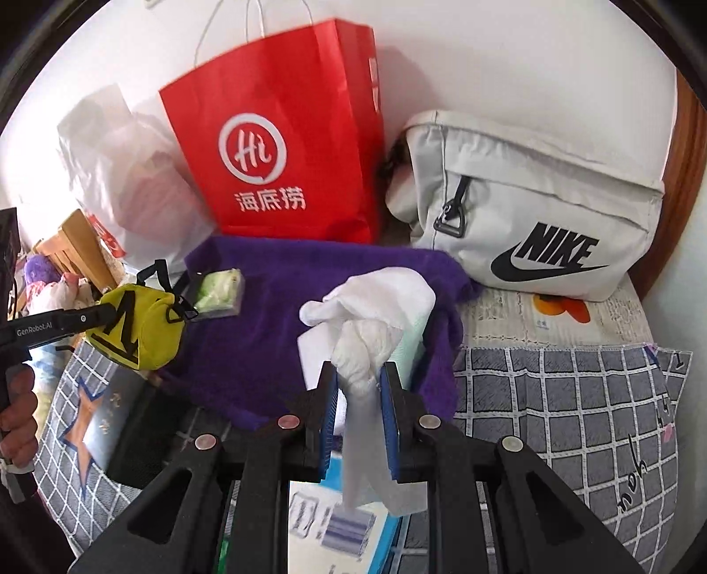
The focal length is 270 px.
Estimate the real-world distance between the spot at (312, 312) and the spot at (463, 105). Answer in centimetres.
Straight line: 30.4 cm.
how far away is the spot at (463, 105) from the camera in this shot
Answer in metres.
Approximately 0.255 m.
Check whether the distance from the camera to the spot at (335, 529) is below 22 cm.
Yep.
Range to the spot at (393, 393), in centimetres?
Maybe 9.1 cm.
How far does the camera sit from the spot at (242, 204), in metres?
The spot at (242, 204) sits about 0.301 m away.
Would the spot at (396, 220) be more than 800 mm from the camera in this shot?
Nope.
